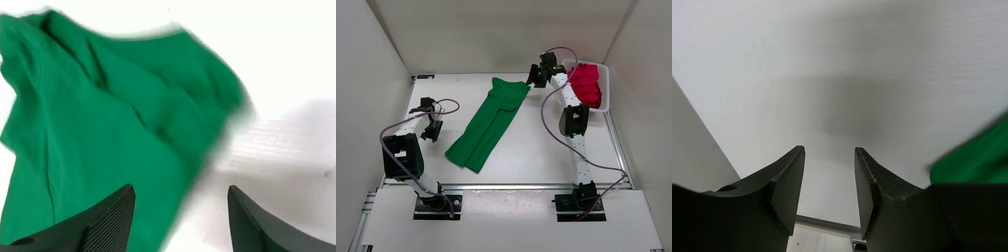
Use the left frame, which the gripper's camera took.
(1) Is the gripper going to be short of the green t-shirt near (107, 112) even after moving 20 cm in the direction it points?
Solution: no
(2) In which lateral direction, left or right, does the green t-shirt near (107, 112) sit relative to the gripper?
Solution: left
